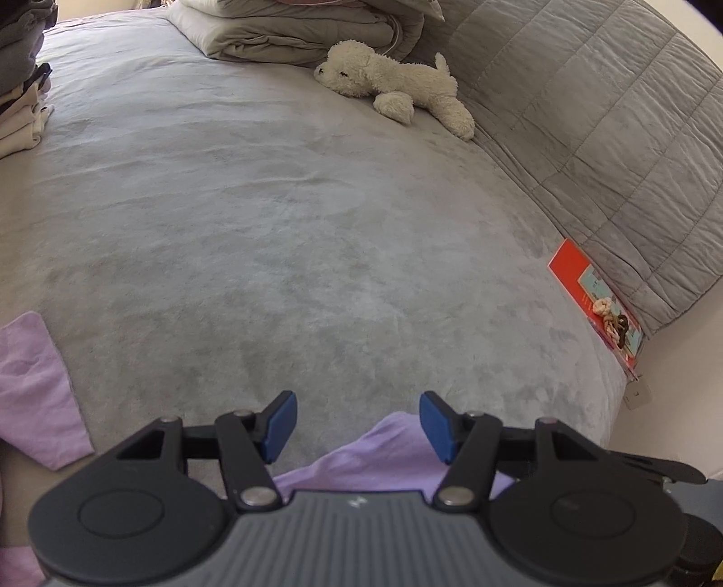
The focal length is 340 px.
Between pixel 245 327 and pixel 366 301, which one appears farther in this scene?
pixel 366 301

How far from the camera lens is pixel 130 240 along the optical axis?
19.3 cm

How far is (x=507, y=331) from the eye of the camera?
0.993ft

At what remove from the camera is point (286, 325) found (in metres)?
0.208

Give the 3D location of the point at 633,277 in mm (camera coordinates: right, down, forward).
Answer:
(517, -76, 471)

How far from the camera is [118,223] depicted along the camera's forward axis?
195 millimetres

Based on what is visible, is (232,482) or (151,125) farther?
(151,125)

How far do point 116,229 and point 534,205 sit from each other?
0.629 metres

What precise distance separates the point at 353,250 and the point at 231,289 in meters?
0.111

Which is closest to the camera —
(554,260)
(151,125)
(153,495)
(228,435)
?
(153,495)

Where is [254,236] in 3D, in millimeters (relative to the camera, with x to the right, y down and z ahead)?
(-77, -61, 241)

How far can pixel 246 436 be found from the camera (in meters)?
0.083

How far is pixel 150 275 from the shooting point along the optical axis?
18.6 centimetres

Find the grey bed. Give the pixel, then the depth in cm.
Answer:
(316,235), 27.0 cm

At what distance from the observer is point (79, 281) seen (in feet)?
0.524

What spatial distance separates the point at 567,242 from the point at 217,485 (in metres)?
0.618

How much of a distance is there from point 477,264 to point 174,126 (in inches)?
14.37

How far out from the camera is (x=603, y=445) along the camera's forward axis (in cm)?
27.5
